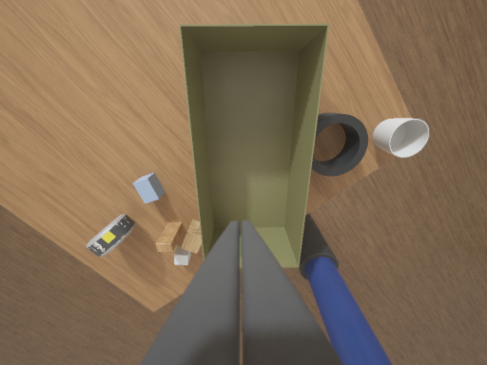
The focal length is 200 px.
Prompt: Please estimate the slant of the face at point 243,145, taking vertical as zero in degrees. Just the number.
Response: 90

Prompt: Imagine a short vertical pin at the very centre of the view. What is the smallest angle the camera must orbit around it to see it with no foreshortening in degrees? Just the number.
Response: 68

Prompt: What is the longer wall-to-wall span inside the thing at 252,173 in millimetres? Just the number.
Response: 332

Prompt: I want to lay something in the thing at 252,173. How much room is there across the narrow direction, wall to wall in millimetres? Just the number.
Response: 156

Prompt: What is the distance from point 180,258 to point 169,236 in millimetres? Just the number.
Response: 77

